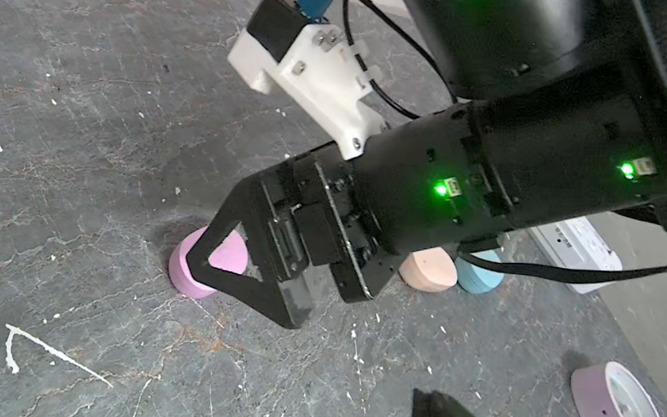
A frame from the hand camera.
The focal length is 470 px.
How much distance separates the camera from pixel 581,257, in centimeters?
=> About 71 centimeters
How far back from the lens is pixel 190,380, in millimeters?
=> About 297 millimeters
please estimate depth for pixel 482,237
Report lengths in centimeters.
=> About 22 centimeters
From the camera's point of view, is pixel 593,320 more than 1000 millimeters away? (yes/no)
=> No
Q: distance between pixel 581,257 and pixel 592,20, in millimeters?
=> About 590 millimeters
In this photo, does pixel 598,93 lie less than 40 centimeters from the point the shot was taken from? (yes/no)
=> Yes
